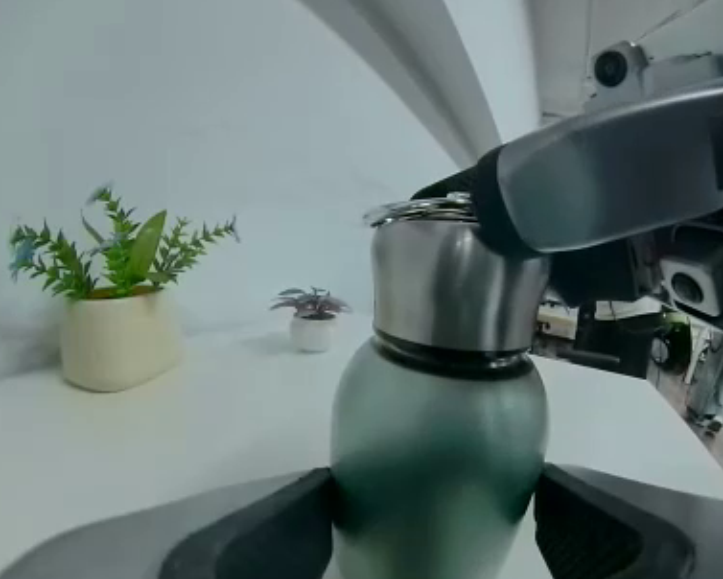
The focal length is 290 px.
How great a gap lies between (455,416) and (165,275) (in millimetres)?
341

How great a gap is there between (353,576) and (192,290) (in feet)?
1.346

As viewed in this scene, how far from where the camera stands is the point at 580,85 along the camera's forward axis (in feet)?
7.505

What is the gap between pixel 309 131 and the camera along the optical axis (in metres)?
0.526

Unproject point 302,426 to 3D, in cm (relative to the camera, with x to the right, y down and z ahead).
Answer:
(-4.8, 10.1, 20.5)

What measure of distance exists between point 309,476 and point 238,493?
21 millimetres

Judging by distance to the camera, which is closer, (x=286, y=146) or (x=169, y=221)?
(x=169, y=221)

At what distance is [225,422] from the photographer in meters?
0.201

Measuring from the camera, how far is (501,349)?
0.059 meters

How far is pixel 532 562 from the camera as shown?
3.19 inches

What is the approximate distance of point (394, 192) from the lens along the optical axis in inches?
31.65

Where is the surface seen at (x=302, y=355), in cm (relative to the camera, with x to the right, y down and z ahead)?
(-7.4, 7.9, 35.2)

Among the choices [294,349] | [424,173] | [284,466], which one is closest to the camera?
[284,466]

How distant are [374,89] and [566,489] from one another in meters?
0.806

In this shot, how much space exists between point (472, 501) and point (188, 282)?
1.420ft

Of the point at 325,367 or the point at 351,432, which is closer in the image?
the point at 351,432

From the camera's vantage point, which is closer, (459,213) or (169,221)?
(459,213)

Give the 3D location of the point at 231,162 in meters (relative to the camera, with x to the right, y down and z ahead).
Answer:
(-0.196, -0.188, 0.416)

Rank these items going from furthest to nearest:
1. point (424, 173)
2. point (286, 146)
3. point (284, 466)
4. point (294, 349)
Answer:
1. point (424, 173)
2. point (286, 146)
3. point (294, 349)
4. point (284, 466)

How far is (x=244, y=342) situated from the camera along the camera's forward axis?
385 mm

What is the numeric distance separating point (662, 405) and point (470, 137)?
4.249 ft

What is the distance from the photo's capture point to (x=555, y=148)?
0.040 metres

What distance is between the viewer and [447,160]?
1094 mm
